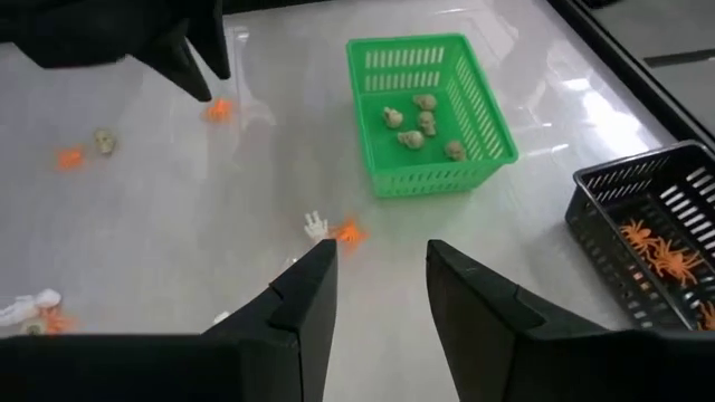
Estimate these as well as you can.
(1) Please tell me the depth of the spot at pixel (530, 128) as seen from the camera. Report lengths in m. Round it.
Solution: It's about 0.35 meters away.
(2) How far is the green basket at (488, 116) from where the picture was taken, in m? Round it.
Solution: Maybe 0.29 meters.
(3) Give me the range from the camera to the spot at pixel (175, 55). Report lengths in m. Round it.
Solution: Roughly 0.25 meters.
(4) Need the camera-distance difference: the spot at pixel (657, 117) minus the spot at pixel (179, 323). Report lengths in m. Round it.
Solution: 0.11 meters, approximately.
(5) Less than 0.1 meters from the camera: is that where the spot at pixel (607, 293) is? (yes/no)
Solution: No
